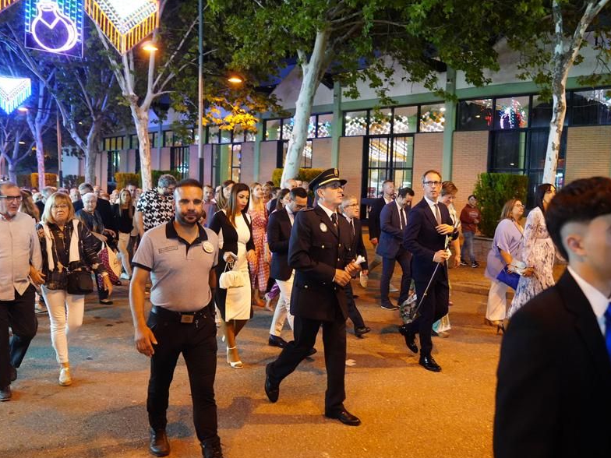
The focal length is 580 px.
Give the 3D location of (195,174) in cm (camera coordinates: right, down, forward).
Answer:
(-636, -318, 3391)

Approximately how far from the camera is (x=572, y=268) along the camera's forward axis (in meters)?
1.93

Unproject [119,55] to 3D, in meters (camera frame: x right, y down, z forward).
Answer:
(-7.48, -6.99, 23.77)

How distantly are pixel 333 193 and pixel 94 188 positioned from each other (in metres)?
10.8

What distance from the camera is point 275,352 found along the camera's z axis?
701 cm

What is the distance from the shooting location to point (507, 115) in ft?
64.3

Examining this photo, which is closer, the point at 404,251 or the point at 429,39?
the point at 404,251

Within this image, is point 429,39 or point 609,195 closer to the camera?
point 609,195

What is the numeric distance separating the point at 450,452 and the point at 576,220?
9.65ft

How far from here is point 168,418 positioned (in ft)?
16.2

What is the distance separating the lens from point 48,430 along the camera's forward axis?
15.5 feet

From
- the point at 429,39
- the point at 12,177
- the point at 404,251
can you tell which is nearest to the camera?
the point at 404,251

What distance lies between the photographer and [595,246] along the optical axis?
6.15 ft

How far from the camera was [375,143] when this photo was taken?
24.3 m

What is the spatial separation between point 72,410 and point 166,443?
1316 mm

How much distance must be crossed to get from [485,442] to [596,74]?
15496 mm

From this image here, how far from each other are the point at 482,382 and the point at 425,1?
9437mm

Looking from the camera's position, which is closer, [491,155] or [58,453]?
[58,453]

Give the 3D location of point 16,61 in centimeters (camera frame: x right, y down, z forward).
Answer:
(-1473, -854, 3036)

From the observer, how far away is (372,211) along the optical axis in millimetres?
11638

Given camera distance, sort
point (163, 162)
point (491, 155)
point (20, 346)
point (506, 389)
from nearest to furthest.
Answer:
point (506, 389)
point (20, 346)
point (491, 155)
point (163, 162)

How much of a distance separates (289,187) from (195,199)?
228 inches

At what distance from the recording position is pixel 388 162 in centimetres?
2393
